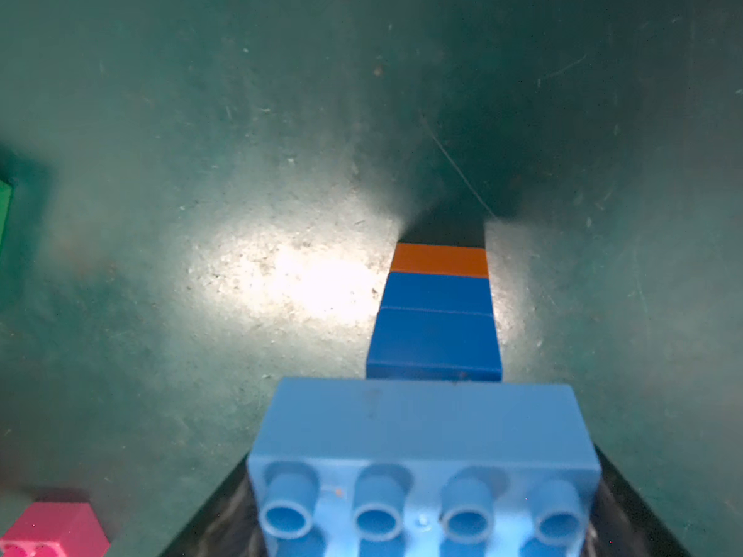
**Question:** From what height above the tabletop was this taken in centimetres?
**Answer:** 13.9 centimeters

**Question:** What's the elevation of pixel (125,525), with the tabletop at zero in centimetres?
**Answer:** 0.0 centimeters

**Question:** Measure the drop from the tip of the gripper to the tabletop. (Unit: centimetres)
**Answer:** 7.0 centimeters

